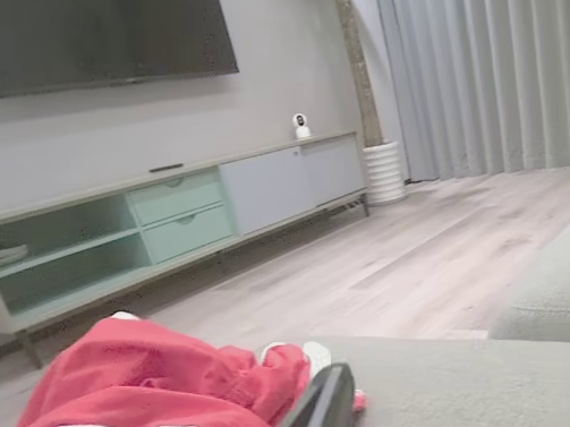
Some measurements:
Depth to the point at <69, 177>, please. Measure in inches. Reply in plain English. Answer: The distance from the camera to the point at <69, 177> is 102.9 in.
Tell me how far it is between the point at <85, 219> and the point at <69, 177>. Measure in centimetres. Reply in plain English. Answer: The distance from the point at <85, 219> to the point at <69, 177> is 33.1 cm.
